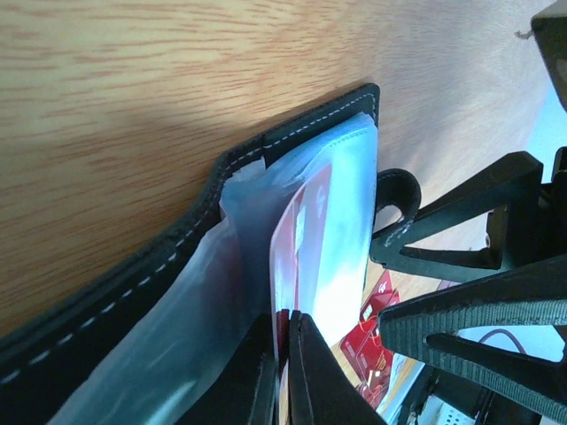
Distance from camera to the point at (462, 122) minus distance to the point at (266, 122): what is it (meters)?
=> 0.134 m
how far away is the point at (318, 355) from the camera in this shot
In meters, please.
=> 0.069 m
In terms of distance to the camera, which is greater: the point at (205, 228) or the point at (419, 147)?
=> the point at (419, 147)
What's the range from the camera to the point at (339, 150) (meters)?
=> 0.106 m
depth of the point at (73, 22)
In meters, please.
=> 0.052 m
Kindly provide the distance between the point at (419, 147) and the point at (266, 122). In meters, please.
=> 0.118 m
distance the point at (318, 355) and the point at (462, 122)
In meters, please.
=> 0.208 m
